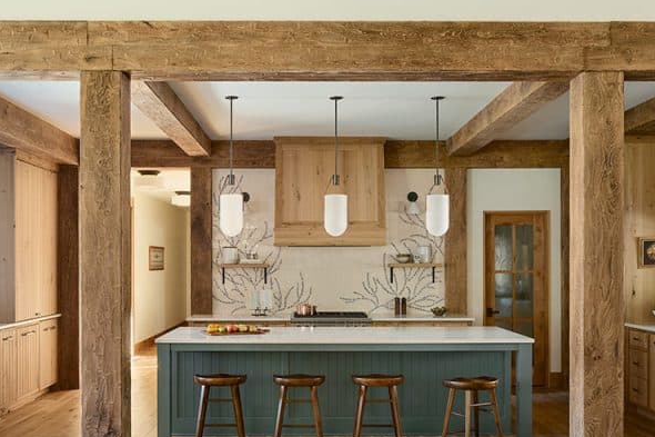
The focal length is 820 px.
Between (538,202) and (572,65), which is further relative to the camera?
(538,202)

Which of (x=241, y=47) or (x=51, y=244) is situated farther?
(x=51, y=244)

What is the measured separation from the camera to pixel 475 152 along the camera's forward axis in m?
9.15

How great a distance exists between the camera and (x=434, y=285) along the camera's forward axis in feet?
30.6

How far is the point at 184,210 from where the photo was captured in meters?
16.6

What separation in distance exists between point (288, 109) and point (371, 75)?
9.34 feet

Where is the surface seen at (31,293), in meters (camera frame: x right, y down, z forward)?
(-2.88, 0.72, 7.96)

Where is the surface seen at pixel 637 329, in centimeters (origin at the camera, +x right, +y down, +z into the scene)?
(267, 95, 711)

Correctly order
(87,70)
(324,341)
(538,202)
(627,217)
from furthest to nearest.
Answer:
(538,202) > (627,217) > (324,341) > (87,70)

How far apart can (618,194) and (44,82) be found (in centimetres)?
405

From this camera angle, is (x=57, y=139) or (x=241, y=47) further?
(x=57, y=139)

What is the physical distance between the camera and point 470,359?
6.30 m

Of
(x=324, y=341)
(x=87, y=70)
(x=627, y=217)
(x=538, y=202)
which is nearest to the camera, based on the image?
(x=87, y=70)

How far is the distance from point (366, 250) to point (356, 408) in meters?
3.33

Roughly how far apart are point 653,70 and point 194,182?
5816 mm

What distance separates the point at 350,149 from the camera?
8.99 m

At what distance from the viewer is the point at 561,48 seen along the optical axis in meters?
4.46

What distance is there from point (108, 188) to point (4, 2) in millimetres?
1178

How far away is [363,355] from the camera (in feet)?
20.4

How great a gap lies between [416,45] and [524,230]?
5.28 m

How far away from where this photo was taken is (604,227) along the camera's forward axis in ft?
14.7

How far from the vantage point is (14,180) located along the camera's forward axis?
750cm

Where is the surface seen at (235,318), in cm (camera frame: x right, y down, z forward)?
(-96, 105, 863)
